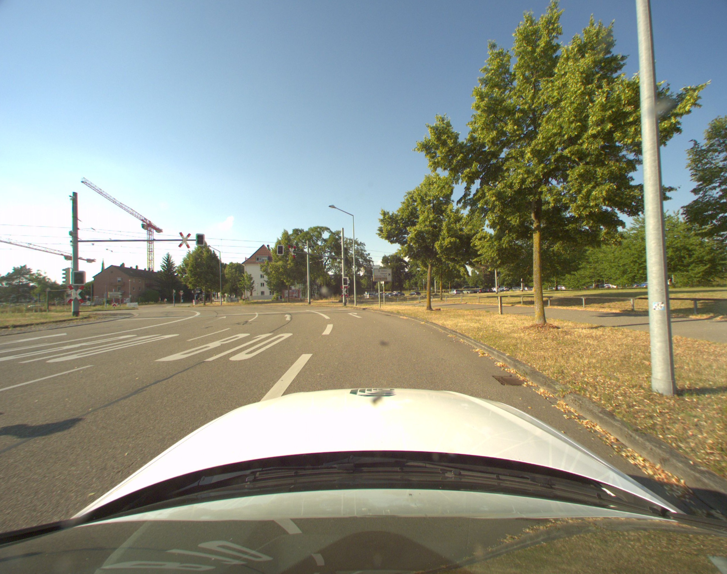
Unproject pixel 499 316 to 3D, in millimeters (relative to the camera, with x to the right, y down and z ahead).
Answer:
(6412, 1480, 13275)

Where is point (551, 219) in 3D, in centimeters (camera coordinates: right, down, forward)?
(589, -211, 876)

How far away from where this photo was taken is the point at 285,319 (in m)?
16.4

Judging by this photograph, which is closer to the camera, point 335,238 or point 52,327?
point 52,327

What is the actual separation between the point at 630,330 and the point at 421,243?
10.7 meters

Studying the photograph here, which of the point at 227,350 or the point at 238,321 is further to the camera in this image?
the point at 238,321

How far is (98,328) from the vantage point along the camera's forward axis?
542 inches

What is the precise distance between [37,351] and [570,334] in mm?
14997

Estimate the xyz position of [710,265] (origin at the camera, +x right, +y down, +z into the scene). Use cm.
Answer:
(3815, -215, 3035)

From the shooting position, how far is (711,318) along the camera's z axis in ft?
29.6

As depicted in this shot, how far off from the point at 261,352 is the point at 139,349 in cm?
372

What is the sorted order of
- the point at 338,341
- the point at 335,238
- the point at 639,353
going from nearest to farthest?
1. the point at 639,353
2. the point at 338,341
3. the point at 335,238

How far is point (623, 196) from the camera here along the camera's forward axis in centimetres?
593

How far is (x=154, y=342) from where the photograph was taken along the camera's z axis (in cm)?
888

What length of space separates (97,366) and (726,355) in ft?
41.3

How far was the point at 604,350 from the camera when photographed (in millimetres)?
5874

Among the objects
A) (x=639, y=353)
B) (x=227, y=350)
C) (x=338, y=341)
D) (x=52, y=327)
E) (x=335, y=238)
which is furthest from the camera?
(x=335, y=238)

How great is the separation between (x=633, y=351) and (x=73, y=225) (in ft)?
97.6

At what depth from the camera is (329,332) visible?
33.7 ft

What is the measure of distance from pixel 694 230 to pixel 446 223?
9.72 m

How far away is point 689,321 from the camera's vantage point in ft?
28.8

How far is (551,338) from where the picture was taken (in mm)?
7200

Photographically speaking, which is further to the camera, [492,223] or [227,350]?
[492,223]
